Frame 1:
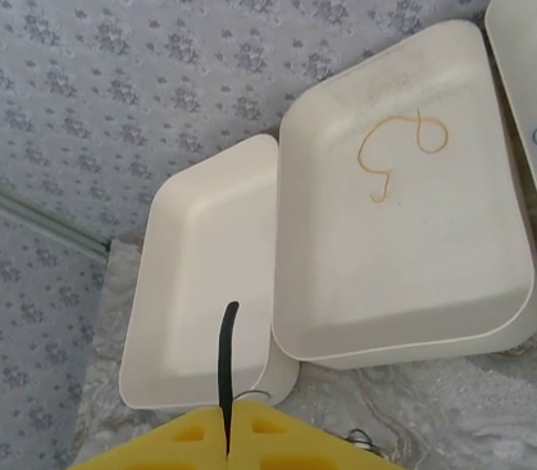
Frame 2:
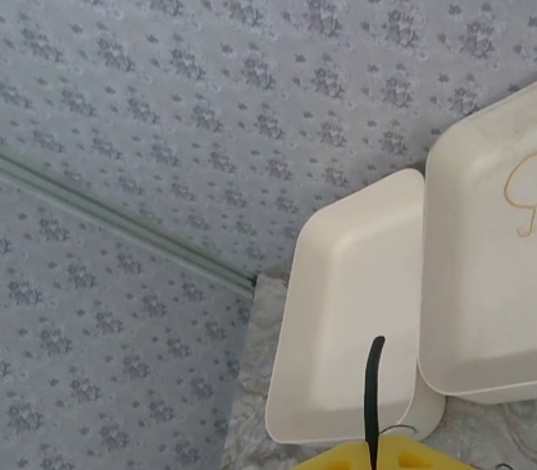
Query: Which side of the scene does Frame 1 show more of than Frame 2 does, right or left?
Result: right
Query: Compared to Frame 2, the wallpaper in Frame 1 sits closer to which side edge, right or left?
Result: left
